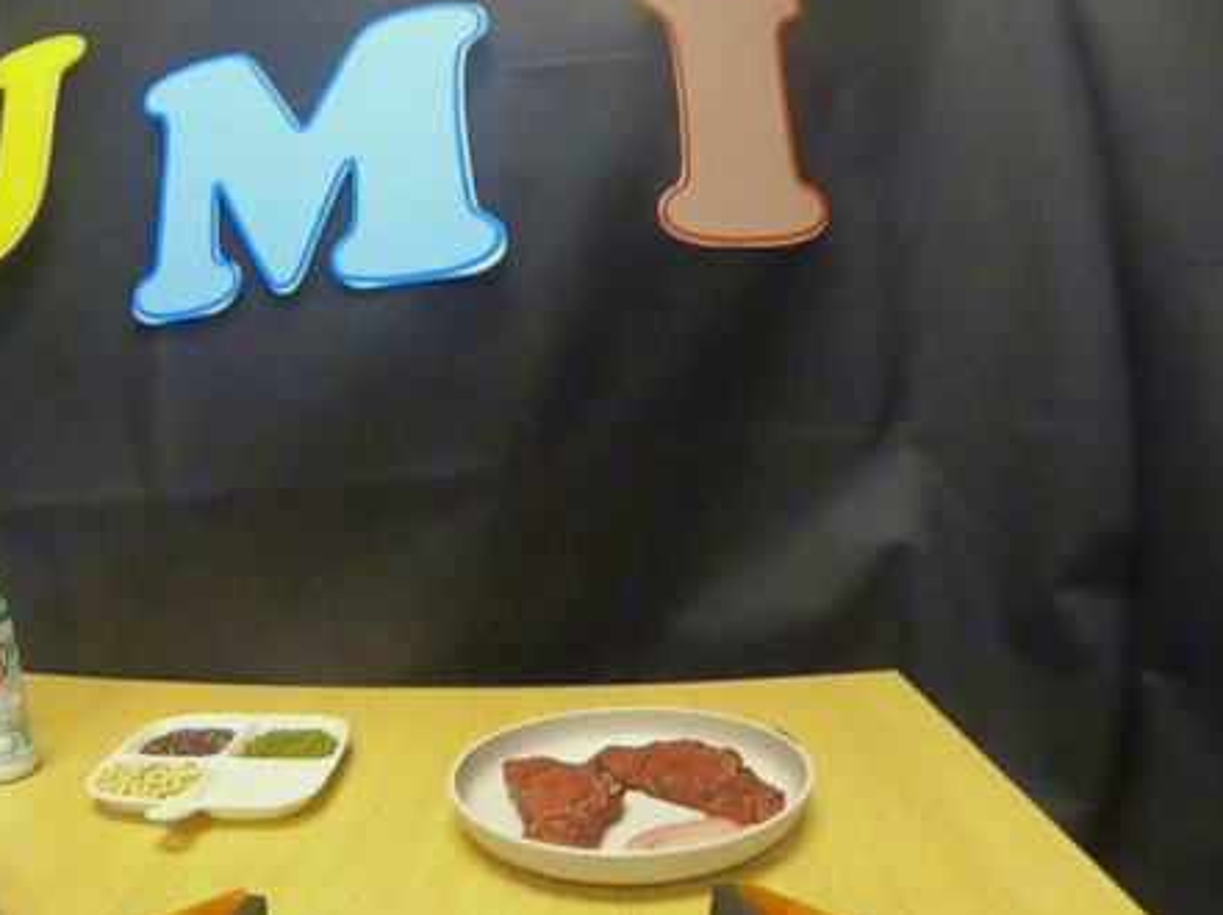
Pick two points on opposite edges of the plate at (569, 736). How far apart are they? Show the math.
True span ≈ 20.4 cm
Opposite edges: (450, 795), (808, 795)
Span in pixels = 808 - 450 = 358 px
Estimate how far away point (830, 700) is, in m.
0.688
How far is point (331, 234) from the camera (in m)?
0.722
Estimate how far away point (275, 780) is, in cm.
53.9
